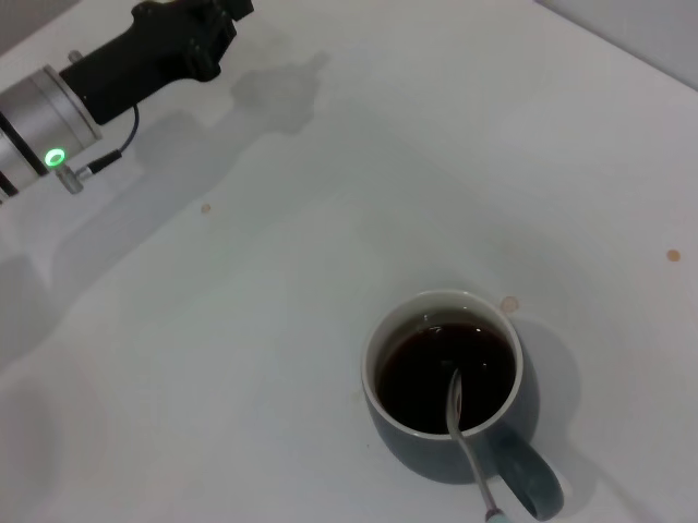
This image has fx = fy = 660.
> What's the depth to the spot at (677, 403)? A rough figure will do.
37 centimetres
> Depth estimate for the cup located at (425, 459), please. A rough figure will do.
34 centimetres
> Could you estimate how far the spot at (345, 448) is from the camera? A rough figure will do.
40 centimetres
